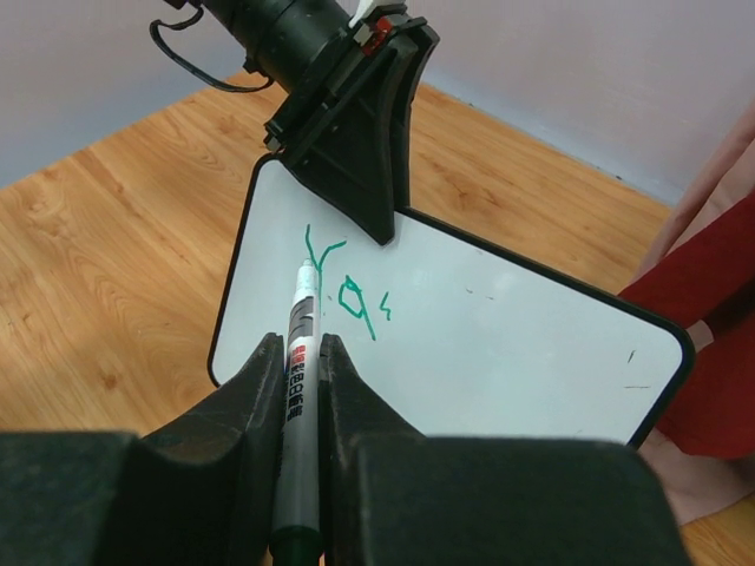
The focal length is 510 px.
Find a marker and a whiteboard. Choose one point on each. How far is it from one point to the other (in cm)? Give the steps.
Marker: at (303, 348), depth ~ 13.0 cm
Whiteboard: at (498, 350), depth ~ 30.8 cm
Difference in the image plane ~ 11.4 cm
Depth difference = 30.8 - 13.0 = 17.8 cm
Distance = sqrt(difference in the image plane**2 + depth difference**2) = sqrt(11.4**2 + 17.8**2) = 21.1 cm
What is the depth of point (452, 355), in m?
0.32
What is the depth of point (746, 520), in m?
0.38
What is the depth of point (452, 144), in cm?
67.1
